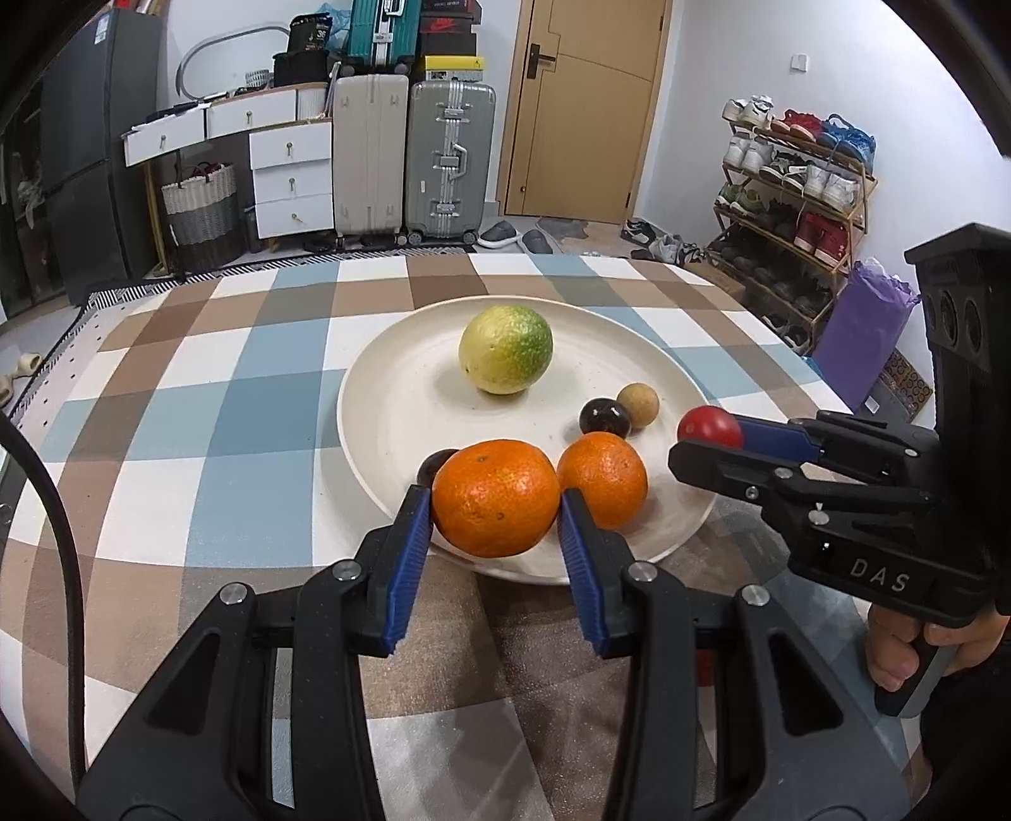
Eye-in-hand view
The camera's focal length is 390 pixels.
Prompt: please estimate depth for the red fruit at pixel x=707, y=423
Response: About 14.3 cm.

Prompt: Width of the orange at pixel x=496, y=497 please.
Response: About 3.9 cm.

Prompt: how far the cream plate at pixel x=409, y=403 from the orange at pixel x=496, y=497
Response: About 11.3 cm.

